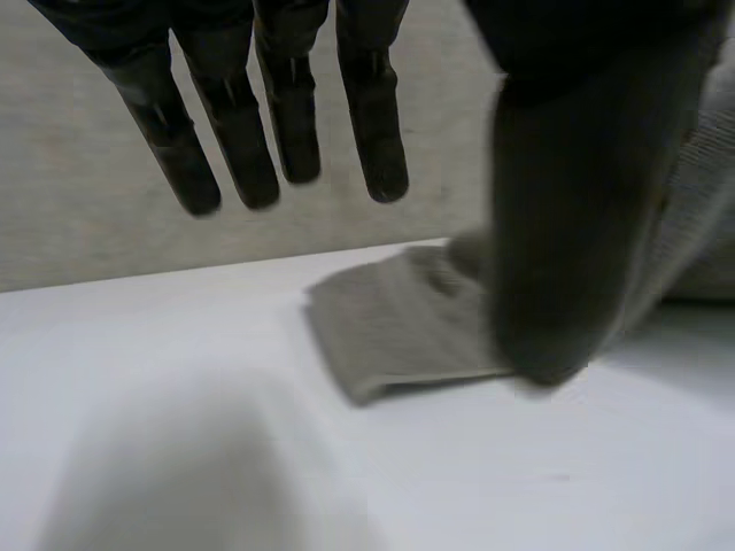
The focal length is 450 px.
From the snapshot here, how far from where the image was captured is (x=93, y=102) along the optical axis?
50.0 centimetres

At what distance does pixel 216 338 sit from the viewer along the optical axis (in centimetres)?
41.2

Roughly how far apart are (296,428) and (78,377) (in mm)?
181

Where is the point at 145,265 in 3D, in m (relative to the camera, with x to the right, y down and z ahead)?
(-0.280, -0.017, 0.562)

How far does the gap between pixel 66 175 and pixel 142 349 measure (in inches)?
10.30

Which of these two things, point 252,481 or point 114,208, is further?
point 114,208

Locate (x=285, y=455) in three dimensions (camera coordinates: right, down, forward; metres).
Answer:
(-0.053, 0.111, 0.284)

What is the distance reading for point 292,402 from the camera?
13.12 inches

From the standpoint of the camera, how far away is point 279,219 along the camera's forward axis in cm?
62.0

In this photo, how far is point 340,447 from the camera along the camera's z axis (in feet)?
0.965

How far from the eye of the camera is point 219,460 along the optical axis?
27.6 cm

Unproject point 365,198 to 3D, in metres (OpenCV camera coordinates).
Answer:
(-0.004, -0.120, 0.664)

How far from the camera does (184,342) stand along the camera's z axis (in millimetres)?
403

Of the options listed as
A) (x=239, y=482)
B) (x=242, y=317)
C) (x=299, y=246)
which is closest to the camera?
(x=239, y=482)

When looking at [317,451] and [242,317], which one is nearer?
[317,451]

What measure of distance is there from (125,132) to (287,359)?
349mm

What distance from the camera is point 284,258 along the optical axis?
2.048 feet

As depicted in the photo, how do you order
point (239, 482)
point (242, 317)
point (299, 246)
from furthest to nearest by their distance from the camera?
1. point (299, 246)
2. point (242, 317)
3. point (239, 482)

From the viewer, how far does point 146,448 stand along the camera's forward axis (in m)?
0.281

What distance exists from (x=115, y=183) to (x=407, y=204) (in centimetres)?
39.5

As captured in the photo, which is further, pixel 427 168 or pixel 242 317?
pixel 427 168

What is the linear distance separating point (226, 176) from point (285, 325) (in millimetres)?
244

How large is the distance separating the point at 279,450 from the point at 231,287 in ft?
0.901
